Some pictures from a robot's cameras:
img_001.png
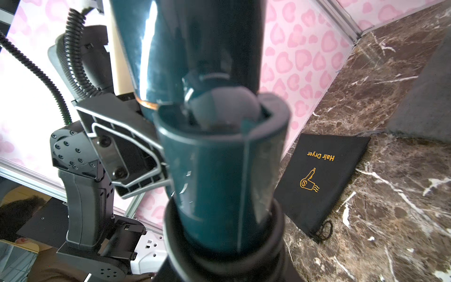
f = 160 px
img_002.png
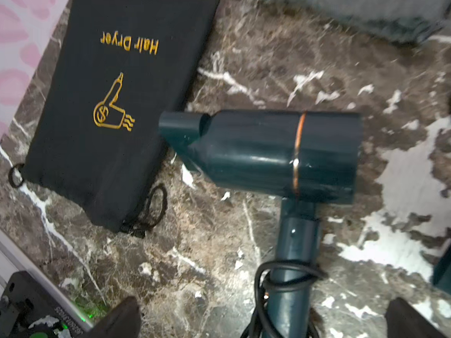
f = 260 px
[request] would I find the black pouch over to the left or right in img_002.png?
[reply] left
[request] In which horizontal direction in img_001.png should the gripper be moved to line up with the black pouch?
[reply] right
